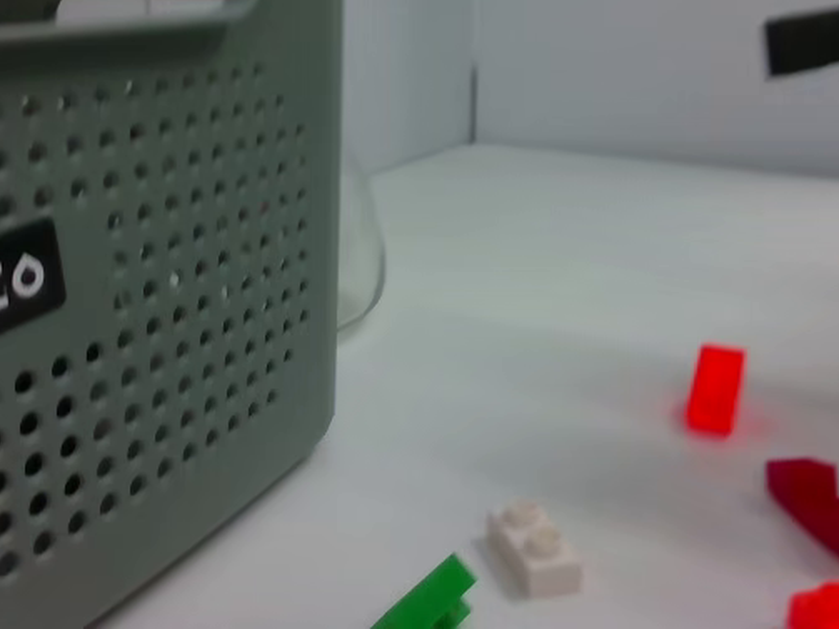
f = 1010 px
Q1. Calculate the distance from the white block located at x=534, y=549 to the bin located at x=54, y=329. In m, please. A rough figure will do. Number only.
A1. 0.15

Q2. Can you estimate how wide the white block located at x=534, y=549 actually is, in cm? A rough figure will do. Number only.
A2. 2

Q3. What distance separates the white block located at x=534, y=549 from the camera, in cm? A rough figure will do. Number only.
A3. 28

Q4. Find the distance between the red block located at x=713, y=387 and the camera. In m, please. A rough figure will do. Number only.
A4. 0.38

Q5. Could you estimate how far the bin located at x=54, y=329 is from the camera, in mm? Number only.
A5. 233

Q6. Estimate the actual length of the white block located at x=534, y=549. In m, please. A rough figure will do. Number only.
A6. 0.03

